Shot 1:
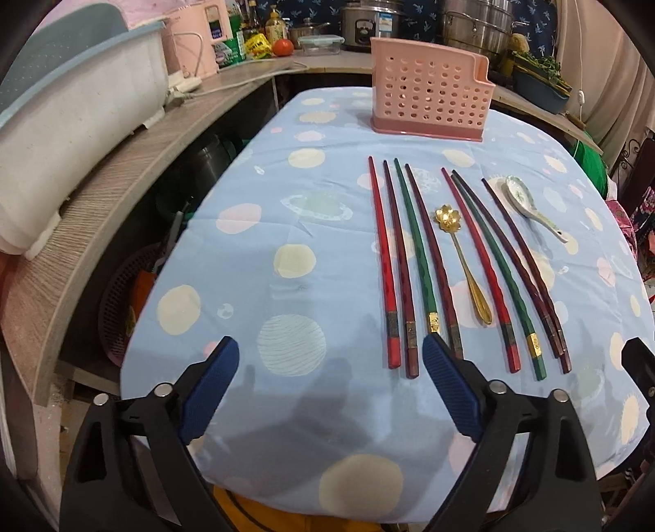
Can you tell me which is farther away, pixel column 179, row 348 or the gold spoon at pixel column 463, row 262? The gold spoon at pixel column 463, row 262 sits farther back.
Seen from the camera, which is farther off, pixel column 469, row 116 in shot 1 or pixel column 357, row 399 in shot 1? Pixel column 469, row 116 in shot 1 sits farther back.
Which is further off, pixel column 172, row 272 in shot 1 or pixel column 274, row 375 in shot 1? Pixel column 172, row 272 in shot 1 is further.
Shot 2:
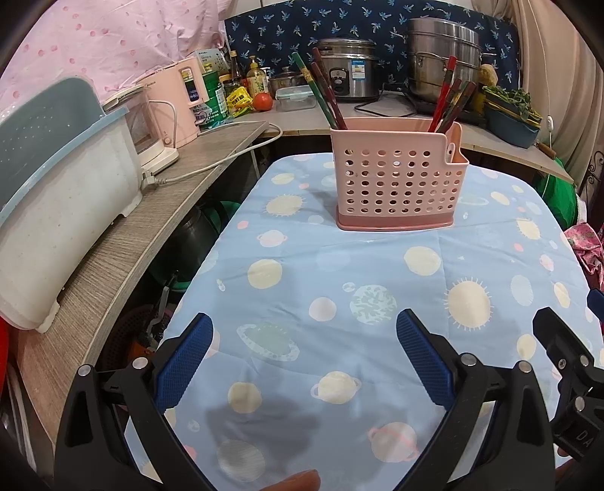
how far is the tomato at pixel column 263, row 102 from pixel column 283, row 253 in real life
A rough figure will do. About 0.69 metres apart.
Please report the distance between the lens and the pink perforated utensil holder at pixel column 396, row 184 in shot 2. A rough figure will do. I'd estimate 0.27 metres.
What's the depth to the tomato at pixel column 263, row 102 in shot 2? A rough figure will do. It's 0.73 metres away.
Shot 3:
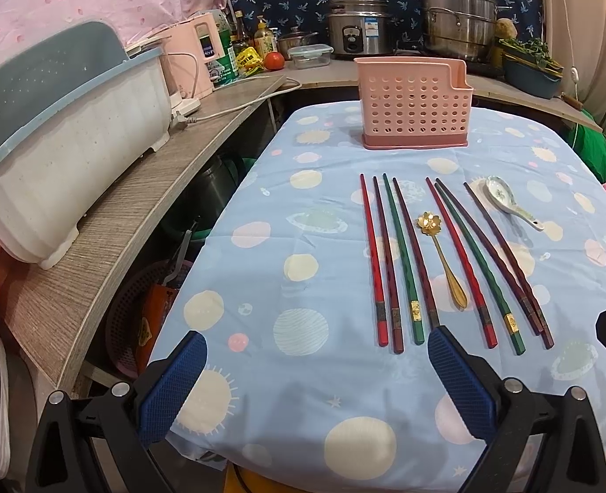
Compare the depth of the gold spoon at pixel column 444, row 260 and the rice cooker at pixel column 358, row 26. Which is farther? Farther: the rice cooker
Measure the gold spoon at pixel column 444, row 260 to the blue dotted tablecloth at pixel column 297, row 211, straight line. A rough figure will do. Roughly 0.18 metres in a straight line.
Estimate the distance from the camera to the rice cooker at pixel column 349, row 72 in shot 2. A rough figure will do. Maybe 0.63 metres.
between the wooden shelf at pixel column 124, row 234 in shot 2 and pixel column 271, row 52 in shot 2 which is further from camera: Pixel column 271, row 52 in shot 2 is further away.
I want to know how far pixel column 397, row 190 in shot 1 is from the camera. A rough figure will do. Depth: 0.25 metres.
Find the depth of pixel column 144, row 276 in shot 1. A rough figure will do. I'd say 0.33 metres.
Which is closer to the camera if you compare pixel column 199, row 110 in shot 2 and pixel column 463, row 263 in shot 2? I'd say pixel column 463, row 263 in shot 2.
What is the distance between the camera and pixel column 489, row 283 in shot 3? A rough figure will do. It's 0.21 metres away.
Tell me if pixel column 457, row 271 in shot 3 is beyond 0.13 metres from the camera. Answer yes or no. yes
